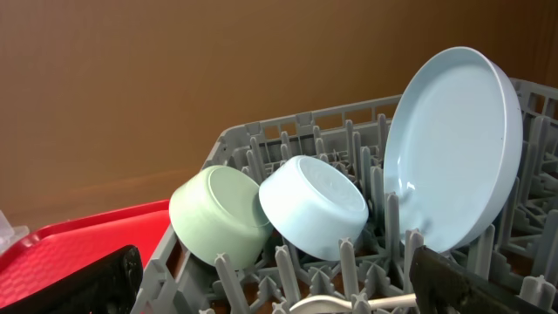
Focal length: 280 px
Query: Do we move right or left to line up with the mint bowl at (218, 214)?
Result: Aligning the TCP with the mint bowl at (218, 214) requires a shift to the left.
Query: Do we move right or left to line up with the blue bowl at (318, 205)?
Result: Aligning the TCP with the blue bowl at (318, 205) requires a shift to the right.
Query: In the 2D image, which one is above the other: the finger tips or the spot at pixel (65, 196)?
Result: The spot at pixel (65, 196) appears above the finger tips in the 2D image.
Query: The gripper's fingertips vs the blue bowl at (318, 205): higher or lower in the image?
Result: The gripper's fingertips are lower in the image.
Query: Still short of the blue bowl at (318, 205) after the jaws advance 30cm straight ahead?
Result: No.
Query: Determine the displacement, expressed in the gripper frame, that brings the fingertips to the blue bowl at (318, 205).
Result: The fingertips will meet the blue bowl at (318, 205) after a gripper-frame move of 37mm right, 75mm down and 142mm forward.
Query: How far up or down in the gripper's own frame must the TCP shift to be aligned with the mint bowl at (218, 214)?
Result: The up/down offset of the mint bowl at (218, 214) from the tool axis, in the tool frame, is 87mm down.
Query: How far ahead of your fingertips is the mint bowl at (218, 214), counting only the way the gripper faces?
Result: Along the tool axis, the mint bowl at (218, 214) sits beyond the tool tip by 145mm.
